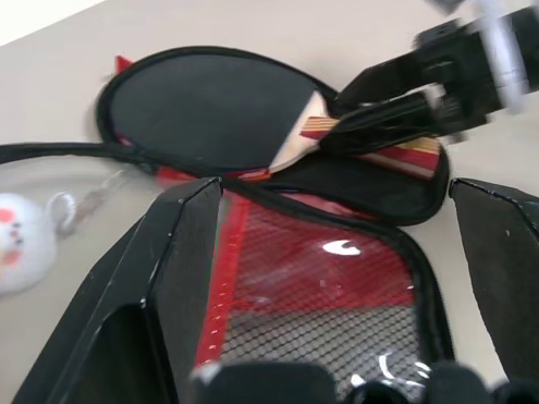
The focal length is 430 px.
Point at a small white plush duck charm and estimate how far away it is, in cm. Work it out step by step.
Location: (3, 234)
Edges: (11, 194), (11, 292)
Size in pixels = 292 − 194 = 98 px
Real size ≈ 4.8 cm
Distance from the camera = focal length × real size / size in pixels = 430 × 4.8 / 98 = 21.1 cm
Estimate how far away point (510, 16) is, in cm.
23.7
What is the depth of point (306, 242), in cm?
24.2
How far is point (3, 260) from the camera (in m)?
0.198
